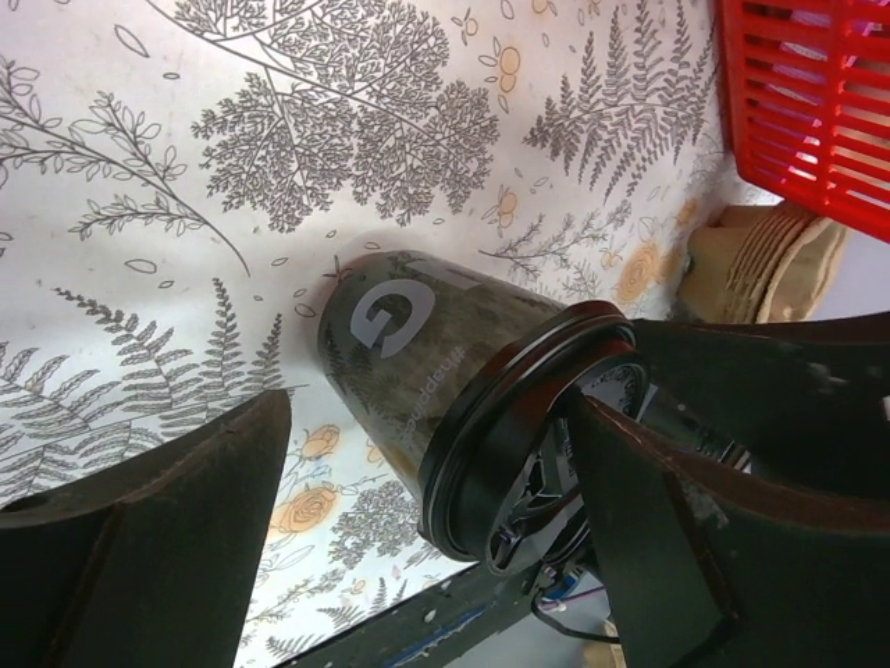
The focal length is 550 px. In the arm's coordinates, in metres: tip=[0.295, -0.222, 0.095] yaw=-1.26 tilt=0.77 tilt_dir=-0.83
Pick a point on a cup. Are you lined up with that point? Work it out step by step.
Cup: at (419, 376)
Where the gripper would land if lowered vertically: (429, 405)
Gap right in the image ≈ 0.004 m
Gap up in the image ≈ 0.003 m
Image right, in the arm's axes = (cos(yaw), sin(yaw)) = (cos(-1.26), sin(-1.26)) = (0.306, -0.952)
Image up, in the arm's axes = (-sin(yaw), cos(yaw)) = (0.952, 0.306)
Move = gap right × image right + gap up × image up = 0.004 × (0.306, -0.952) + 0.003 × (0.952, 0.306) = (0.004, -0.003) m
Goal = tip + move = (0.295, -0.222) + (0.004, -0.003) = (0.299, -0.225) m
Length of the move = √(0.004² + (-0.003)²) = 0.005 m
Lined up (within 0.02 m)? 0.005 < 0.02, so yes
